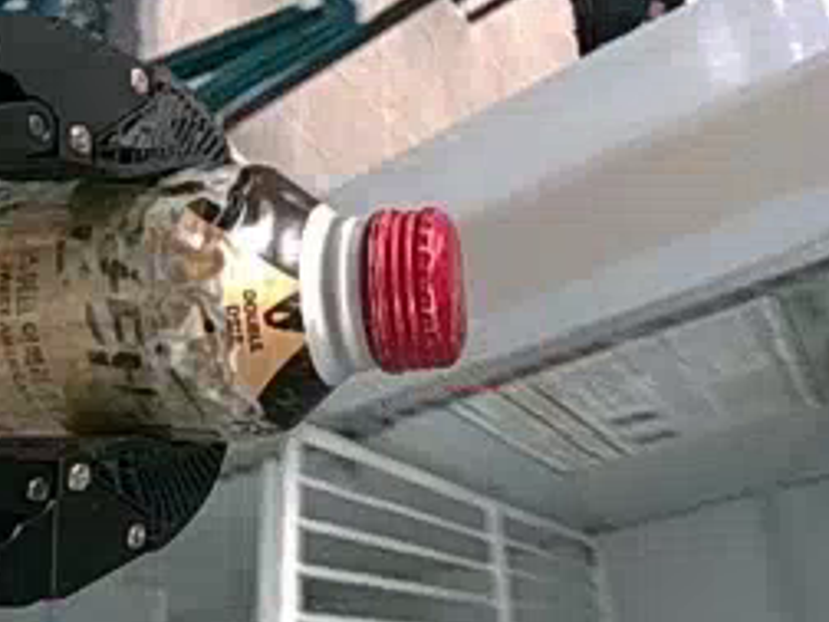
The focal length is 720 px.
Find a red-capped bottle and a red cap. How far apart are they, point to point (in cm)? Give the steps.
Red-capped bottle: at (169, 307), depth ≈ 12.6 cm
Red cap: at (416, 297), depth ≈ 13.0 cm
Gap in the image plane ≈ 4.4 cm
Depth gap = 13.0 - 12.6 = 0.4 cm
Distance = sqrt(gap in the image plane^2 + depth gap^2) = sqrt(4.4^2 + 0.4^2) = 4.4 cm
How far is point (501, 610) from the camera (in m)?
0.37
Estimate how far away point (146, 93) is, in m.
0.14
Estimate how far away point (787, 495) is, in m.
0.49
